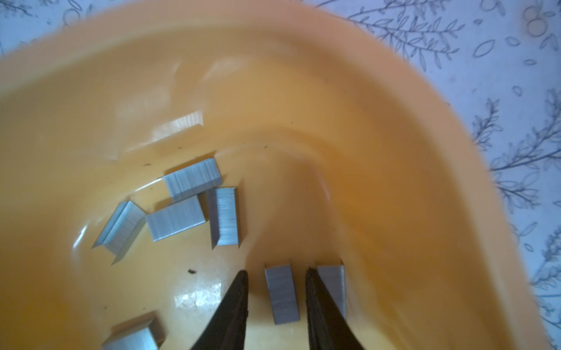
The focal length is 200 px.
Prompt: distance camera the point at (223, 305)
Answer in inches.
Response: 2.8 in.

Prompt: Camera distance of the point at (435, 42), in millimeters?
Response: 92 mm.

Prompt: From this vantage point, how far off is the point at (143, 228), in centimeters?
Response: 9.8 cm.

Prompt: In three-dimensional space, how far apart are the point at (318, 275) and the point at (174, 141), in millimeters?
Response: 87 mm.

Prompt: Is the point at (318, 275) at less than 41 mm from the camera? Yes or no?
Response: No.

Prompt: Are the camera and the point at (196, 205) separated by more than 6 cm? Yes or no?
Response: Yes.

